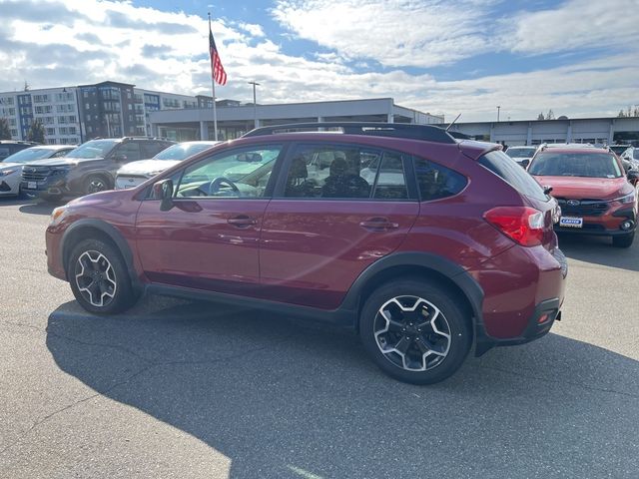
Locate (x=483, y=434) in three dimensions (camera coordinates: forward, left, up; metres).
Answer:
(2.75, -0.96, -1.14)

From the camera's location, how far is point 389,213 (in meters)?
3.26

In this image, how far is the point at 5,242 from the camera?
7832 mm

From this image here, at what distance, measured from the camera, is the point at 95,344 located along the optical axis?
389cm

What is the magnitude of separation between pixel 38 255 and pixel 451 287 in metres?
6.30

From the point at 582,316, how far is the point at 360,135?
295cm

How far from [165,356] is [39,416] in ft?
3.18

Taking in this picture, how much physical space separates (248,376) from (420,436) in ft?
4.26

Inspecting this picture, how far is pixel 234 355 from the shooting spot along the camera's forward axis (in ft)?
12.3

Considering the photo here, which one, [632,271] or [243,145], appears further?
[632,271]

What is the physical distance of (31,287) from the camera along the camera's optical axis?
5.41 m

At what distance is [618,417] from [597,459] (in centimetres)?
54

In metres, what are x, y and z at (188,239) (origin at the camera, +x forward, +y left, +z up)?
(3.99, 1.12, 0.00)

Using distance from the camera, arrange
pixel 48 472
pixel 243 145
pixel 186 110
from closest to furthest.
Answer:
pixel 48 472, pixel 243 145, pixel 186 110

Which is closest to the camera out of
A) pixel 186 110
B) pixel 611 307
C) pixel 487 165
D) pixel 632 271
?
pixel 487 165

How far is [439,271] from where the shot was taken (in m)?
3.13

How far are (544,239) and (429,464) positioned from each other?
169 cm

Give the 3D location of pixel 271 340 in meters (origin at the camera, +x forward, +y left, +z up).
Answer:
(4.03, 0.42, -0.87)

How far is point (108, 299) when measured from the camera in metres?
4.46

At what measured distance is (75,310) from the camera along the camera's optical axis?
15.3ft

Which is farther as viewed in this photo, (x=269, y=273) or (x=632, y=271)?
(x=632, y=271)

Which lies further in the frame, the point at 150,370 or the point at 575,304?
the point at 575,304

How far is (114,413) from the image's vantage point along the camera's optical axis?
293 centimetres
